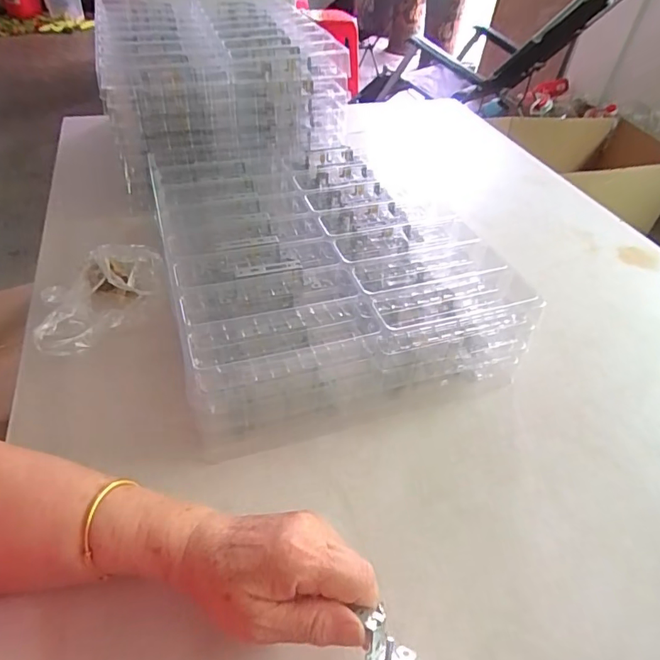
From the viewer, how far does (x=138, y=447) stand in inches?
17.51

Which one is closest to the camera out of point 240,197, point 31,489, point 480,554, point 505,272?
point 31,489

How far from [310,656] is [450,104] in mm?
1172

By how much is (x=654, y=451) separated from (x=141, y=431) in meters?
0.510

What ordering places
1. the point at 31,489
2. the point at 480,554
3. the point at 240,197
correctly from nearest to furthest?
the point at 31,489 → the point at 480,554 → the point at 240,197

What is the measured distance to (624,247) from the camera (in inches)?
29.70

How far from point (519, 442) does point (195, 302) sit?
352 mm

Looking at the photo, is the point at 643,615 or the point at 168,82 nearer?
the point at 643,615

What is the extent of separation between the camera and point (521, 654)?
336mm

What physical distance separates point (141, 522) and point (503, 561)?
0.287 m

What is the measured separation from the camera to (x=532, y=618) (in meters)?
0.356

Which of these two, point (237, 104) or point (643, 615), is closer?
point (643, 615)

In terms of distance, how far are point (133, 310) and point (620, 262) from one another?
2.309 ft

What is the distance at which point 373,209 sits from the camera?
0.605m

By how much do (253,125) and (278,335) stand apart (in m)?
0.415

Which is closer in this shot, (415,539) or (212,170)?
(415,539)

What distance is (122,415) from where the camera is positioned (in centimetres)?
46.8

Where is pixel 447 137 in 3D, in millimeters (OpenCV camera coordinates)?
(254, -414, 1011)

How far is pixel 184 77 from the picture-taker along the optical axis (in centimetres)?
64.0

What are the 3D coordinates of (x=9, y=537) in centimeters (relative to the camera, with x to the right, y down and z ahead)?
(-21.4, 13.9, 31.5)

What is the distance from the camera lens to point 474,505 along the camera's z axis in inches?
16.56

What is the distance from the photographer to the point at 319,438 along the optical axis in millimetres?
457

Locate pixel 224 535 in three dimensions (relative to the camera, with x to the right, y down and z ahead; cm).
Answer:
(-7.1, 13.8, 31.6)
